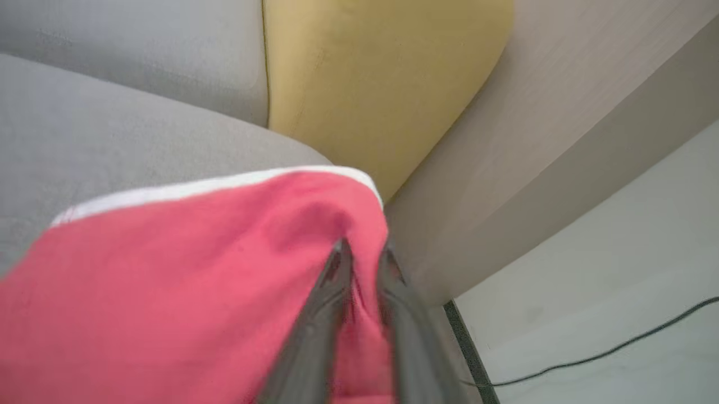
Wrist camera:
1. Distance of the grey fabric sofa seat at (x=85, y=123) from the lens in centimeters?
approximately 23.9 cm
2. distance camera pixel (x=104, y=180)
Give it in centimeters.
approximately 21.4 cm
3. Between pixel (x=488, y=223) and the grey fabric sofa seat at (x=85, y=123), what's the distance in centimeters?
approximately 53.9 cm
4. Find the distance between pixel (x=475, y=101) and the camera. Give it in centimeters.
approximately 50.6 cm
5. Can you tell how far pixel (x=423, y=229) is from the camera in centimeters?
approximately 59.3 cm
